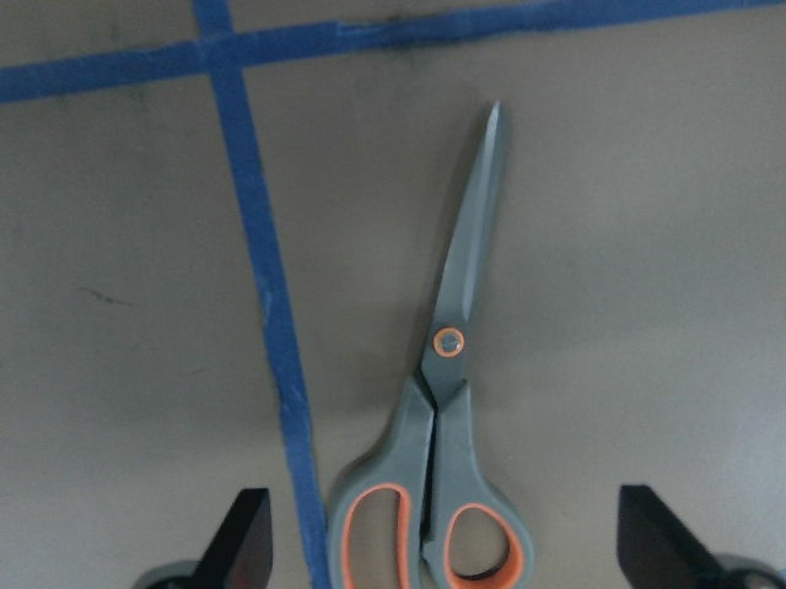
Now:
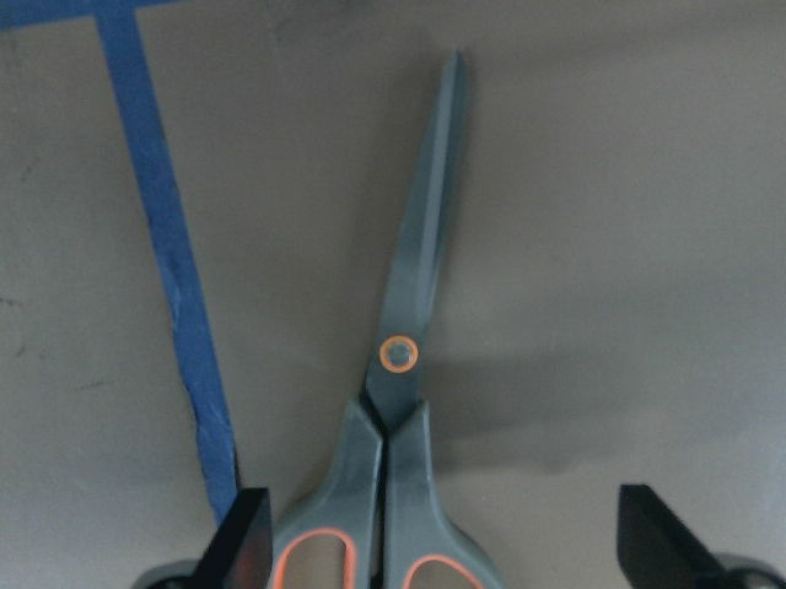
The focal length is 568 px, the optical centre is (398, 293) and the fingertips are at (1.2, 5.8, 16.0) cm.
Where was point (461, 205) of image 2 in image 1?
[498, 224]
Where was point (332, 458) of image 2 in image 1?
[392, 426]
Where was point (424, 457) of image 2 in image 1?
[466, 425]
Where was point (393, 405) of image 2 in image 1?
[443, 383]
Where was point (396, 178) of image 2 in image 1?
[447, 203]
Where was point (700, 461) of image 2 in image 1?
[681, 425]
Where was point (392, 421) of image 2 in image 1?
[441, 396]
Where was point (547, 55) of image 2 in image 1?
[567, 104]
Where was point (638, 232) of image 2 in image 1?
[636, 243]
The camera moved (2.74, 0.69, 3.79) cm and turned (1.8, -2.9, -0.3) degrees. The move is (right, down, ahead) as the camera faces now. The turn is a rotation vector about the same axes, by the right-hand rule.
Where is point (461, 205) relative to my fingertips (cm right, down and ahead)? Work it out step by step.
In image 1: (498, 224)
Lens distortion: small
Without the rotation = (498, 224) rotated by (-1.8, 2.9, 0.3) degrees = (528, 242)
Disparity in x = 528 - 461 = 67 px
Pixels from centre = 528 - 398 = 130 px
Depth = (focal length × move right - pixels from centre × move ahead) / disparity = (568 × 2.74 - 130 × 3.79) / 67 = (1556.32 - 492.7) / 67 = 1063.62 / 67 = 15.9 cm
Right of the camera = (x - centre x) × depth / focal length = (461 - 398) × 15.9 / 568 = 1.8 cm
Down from the camera = (y - centre y) × depth / focal length = (205 - 293) × 15.9 / 568 = -2.5 cm
Offset = (right, down, depth) - fingertips = (1.8, -2.5, 15.9) - (1.2, 5.8, 16.0) = (0.6, -8.3, -0.1) cm
Would the fingertips close on that exact spot? no
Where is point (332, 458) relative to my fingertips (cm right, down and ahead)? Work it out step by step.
In image 1: (392, 426)
Lens distortion: small
Without the rotation = (392, 426) rotated by (-1.8, 2.9, 0.3) degrees = (420, 445)
Disparity in x = 420 - 332 = 88 px
Pixels from centre = 420 - 398 = 22 px
Depth = (focal length × move right - pixels from centre × move ahead) / disparity = (568 × 2.74 - 22 × 3.79) / 88 = (1556.32 - 83.38) / 88 = 1472.94 / 88 = 16.7 cm
Right of the camera = (x - centre x) × depth / focal length = (332 - 398) × 16.7 / 568 = -1.9 cm
Down from the camera = (y - centre y) × depth / focal length = (458 - 293) × 16.7 / 568 = 4.9 cm
Offset = (right, down, depth) - fingertips = (-1.9, 4.9, 16.7) - (1.2, 5.8, 16.0) = (-3.1, -0.9, 0.7) cm
Would the fingertips close on that exact spot? maybe
